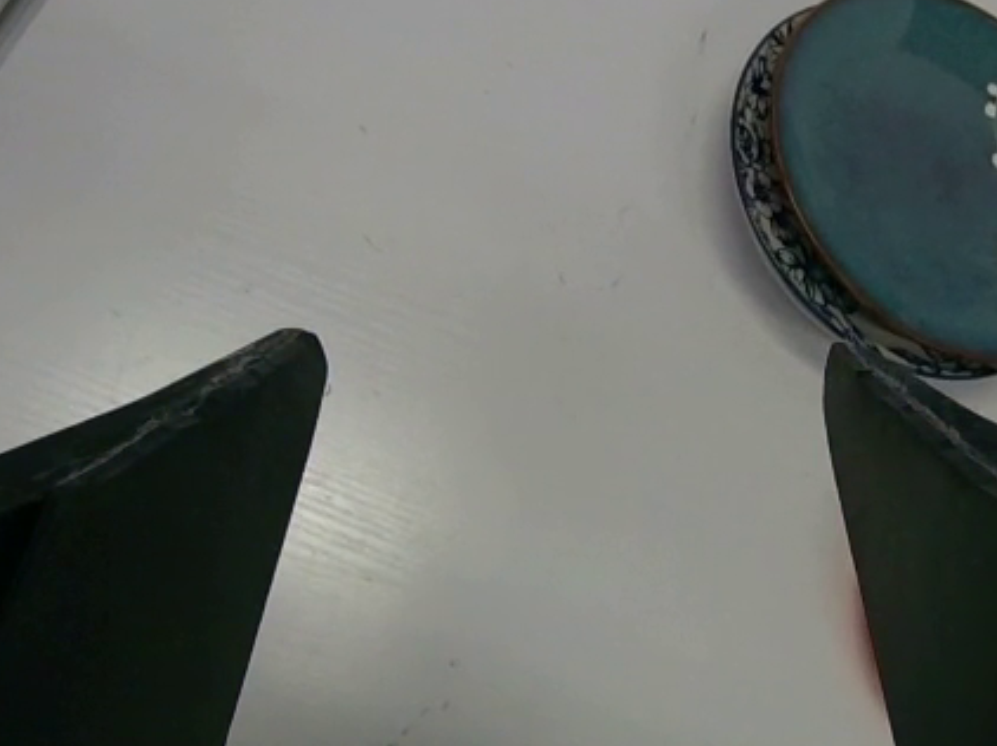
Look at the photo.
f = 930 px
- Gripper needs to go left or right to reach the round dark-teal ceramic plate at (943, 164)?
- The answer is right.
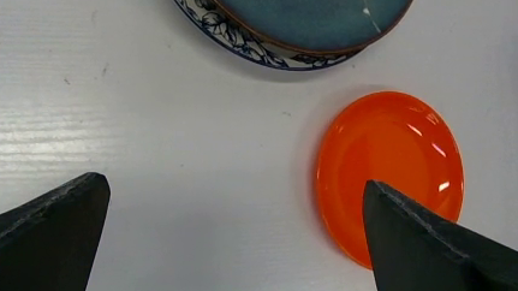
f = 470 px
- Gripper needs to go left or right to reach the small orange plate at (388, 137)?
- The answer is right.
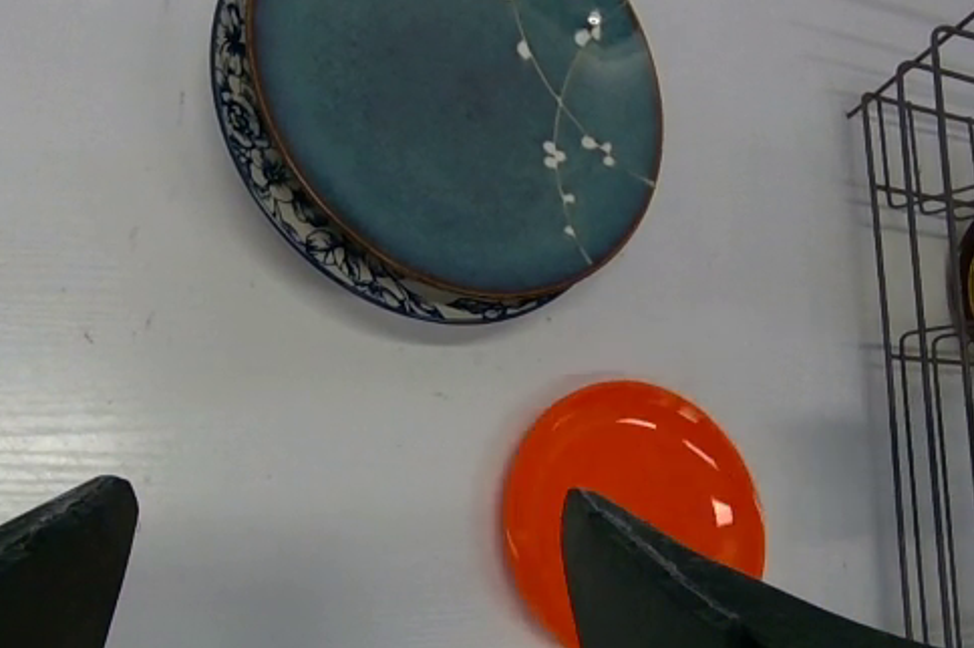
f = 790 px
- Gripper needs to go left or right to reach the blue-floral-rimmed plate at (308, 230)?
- The answer is left.
